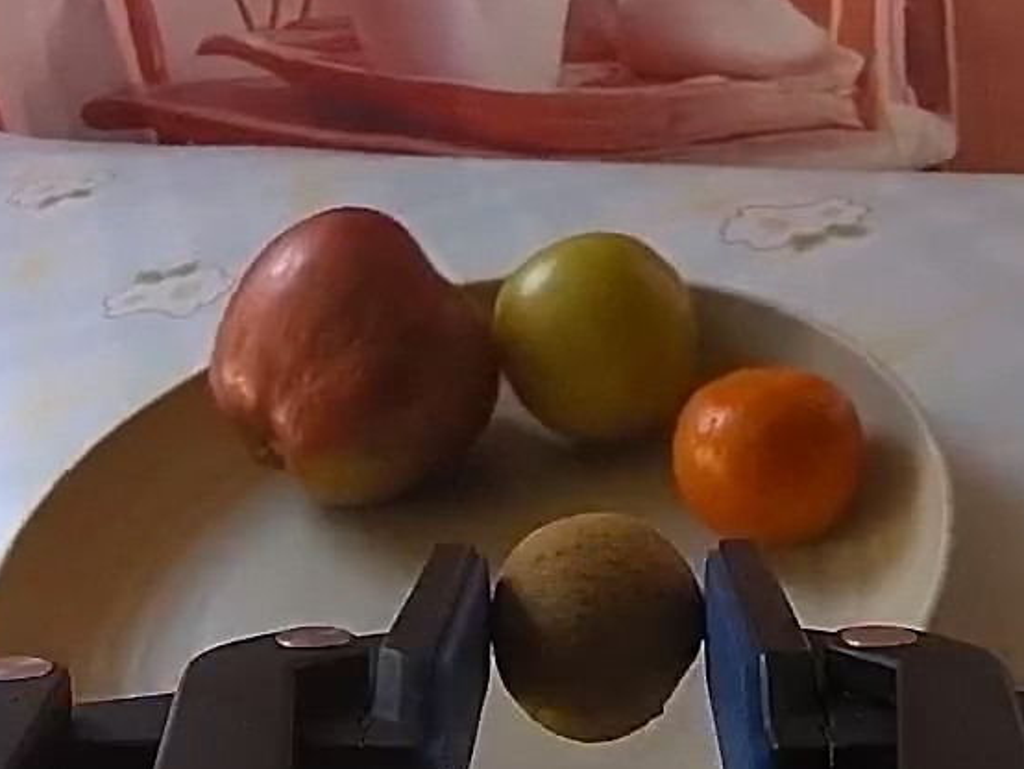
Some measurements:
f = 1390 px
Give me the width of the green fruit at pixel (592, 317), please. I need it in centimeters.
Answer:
4 cm
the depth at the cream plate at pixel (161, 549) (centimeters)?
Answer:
30 cm
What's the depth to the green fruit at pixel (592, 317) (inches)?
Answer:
12 in
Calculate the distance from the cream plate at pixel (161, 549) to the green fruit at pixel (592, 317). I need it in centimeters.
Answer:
11 cm
